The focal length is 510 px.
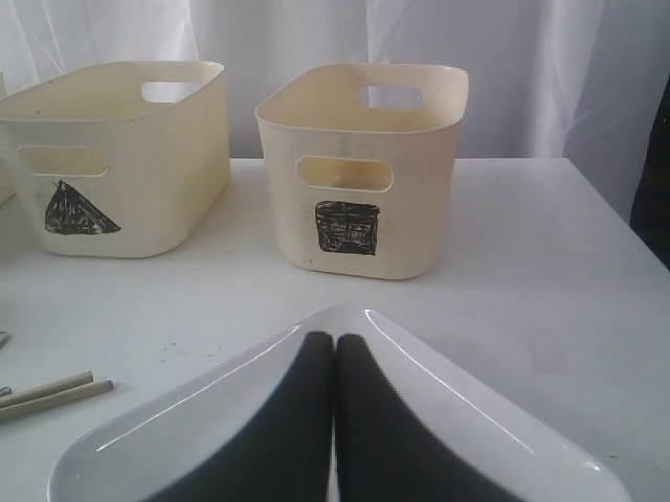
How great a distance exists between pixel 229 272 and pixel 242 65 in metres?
0.365

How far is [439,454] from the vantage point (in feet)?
0.238

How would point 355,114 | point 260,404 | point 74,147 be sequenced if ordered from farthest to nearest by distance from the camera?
point 355,114, point 74,147, point 260,404

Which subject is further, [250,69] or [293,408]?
[250,69]

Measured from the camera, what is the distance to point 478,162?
2.375ft

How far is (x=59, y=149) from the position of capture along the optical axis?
0.458 meters

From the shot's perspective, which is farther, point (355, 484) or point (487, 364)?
point (487, 364)

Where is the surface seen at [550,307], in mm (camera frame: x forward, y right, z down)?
(441, 184, 66)

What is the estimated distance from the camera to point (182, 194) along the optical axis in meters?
0.529

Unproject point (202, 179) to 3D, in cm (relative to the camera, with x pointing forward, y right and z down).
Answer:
(57.7, -14.6, -5.7)

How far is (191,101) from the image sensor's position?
51.1cm

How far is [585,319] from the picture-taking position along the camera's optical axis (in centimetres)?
42.7

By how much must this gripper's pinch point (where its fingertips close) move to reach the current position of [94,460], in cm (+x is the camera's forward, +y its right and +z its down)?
(19.3, -14.3, 10.7)

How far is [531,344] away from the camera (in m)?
0.403

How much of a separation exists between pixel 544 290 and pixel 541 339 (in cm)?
6.8

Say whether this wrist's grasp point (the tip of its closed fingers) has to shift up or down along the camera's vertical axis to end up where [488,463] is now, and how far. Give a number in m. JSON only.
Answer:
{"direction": "down", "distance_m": 0.109}

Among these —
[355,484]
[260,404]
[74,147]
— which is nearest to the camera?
[355,484]

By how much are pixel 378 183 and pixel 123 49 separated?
17.31 inches

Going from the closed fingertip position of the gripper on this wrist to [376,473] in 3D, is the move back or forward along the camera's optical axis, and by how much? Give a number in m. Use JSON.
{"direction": "back", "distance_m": 0.054}

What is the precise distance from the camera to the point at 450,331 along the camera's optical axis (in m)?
0.420

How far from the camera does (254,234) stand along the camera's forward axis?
56.9cm

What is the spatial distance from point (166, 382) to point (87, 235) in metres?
0.209

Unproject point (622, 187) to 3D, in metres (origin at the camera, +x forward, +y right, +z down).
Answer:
(0.800, 0.443, -0.065)

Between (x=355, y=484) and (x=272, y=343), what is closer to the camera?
(x=355, y=484)

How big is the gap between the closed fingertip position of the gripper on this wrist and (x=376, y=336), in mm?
283

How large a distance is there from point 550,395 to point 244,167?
51.3 centimetres

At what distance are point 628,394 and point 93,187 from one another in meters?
0.464
